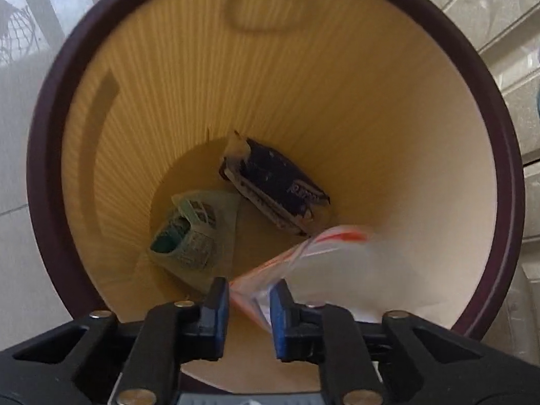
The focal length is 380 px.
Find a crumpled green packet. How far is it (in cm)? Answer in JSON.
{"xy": [194, 238], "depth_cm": 34.9}
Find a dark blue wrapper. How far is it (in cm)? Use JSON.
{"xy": [276, 186], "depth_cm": 38.1}
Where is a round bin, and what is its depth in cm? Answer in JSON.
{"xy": [502, 153], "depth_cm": 18.1}
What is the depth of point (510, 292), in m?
0.30
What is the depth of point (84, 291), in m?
0.14
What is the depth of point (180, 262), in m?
0.35
